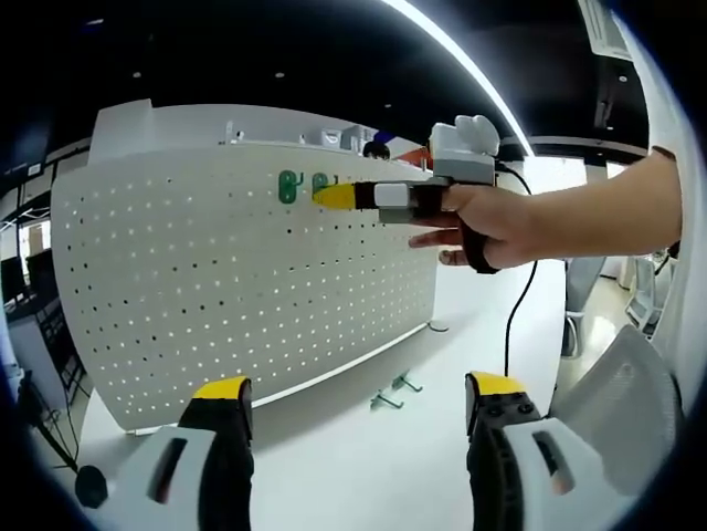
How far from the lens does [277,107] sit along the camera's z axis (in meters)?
2.364

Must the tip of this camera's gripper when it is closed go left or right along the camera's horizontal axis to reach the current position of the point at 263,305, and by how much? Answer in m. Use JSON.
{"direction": "left", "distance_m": 0.122}

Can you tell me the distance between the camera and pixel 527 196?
0.165 meters

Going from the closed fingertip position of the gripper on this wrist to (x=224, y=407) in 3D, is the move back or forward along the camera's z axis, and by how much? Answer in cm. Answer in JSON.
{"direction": "back", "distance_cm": 5.5}

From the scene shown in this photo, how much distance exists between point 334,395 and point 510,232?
13.32 inches

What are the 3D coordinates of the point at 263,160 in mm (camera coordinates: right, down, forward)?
(-118, -138, 257)

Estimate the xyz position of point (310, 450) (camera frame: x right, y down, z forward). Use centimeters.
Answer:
(-5.8, 23.0, 23.0)

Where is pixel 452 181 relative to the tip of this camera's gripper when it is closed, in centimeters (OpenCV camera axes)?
(9.2, -13.3, 7.1)

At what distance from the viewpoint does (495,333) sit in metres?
0.492

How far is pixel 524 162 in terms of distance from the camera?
391.5 centimetres

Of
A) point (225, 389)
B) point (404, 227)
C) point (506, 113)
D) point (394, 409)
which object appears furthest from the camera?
point (506, 113)

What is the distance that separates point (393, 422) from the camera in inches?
11.04

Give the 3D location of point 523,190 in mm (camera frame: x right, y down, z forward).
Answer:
(3592, -1715, 3894)

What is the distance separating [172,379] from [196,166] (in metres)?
0.272

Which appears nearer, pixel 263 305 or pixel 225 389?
pixel 225 389

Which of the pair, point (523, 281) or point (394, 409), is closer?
point (394, 409)

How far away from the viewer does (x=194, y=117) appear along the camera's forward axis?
1744 millimetres

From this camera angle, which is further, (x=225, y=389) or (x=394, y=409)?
(x=394, y=409)

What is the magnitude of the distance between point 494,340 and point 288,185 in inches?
20.82

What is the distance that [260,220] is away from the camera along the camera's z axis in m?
0.271

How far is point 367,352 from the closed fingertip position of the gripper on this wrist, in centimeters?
34.0

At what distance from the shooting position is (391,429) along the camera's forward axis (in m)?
0.266

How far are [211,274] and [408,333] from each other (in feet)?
1.418

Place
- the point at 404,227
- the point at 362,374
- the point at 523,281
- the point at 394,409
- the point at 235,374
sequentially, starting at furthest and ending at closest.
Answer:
the point at 523,281
the point at 404,227
the point at 362,374
the point at 394,409
the point at 235,374

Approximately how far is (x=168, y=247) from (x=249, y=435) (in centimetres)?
23.2

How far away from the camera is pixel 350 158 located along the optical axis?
340 mm

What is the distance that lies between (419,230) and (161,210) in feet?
1.515
